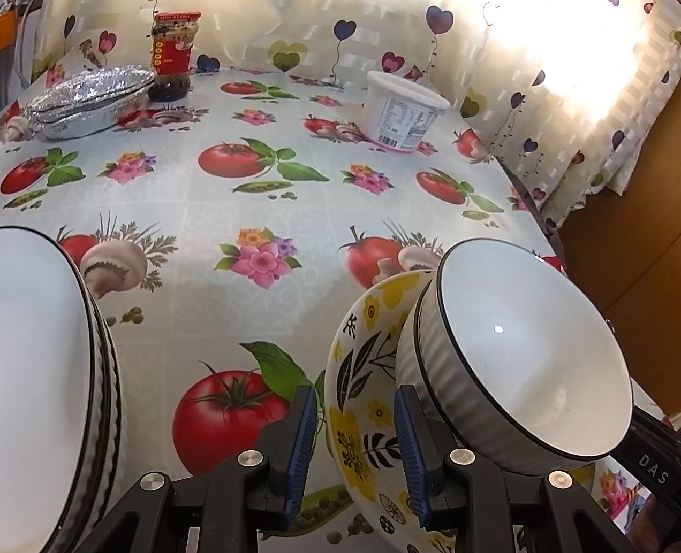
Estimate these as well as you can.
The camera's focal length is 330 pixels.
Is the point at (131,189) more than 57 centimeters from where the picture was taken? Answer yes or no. No.
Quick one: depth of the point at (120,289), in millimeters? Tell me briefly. From the lens, the point at (120,289) is about 178 millimeters away.
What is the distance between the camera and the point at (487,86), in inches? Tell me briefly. In this image, the depth of the point at (487,86) is roughly 23.4 inches.
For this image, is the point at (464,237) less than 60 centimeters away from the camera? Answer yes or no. Yes.
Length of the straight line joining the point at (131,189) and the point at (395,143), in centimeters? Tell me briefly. A string stretched from the point at (131,189) to the point at (395,143) would measure 32.2 centimeters.
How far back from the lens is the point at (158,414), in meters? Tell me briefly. The camera is separated from the point at (158,414) by 0.139 meters.
